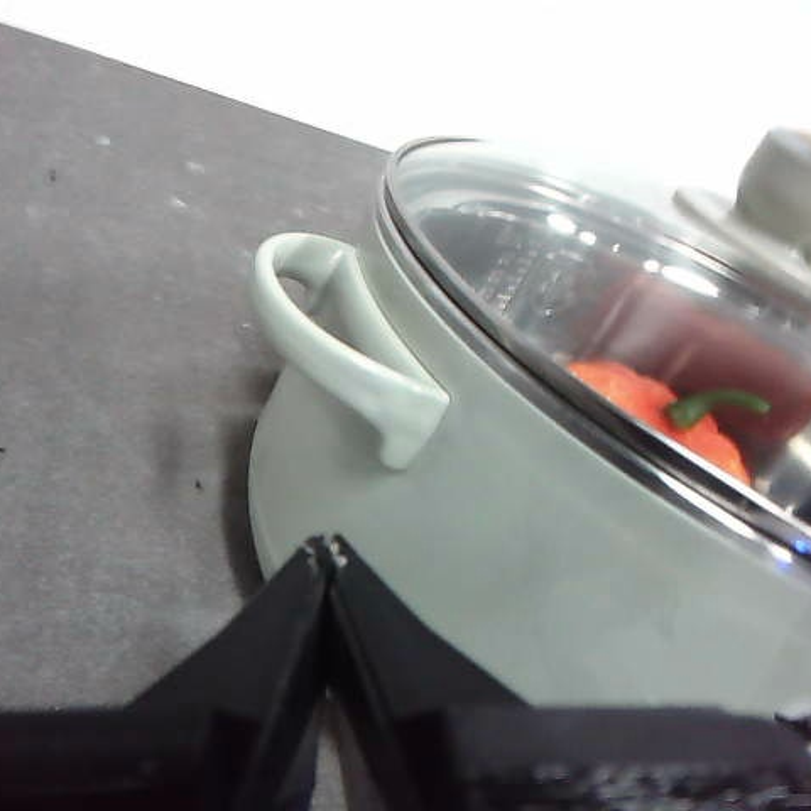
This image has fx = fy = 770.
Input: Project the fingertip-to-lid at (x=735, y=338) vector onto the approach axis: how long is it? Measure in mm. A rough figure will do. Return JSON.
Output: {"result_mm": 160}
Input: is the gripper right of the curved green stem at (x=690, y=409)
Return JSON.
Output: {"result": false}
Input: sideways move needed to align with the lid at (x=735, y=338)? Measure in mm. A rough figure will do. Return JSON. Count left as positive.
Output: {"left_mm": -151}
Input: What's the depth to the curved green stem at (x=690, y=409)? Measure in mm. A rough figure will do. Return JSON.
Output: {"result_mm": 267}
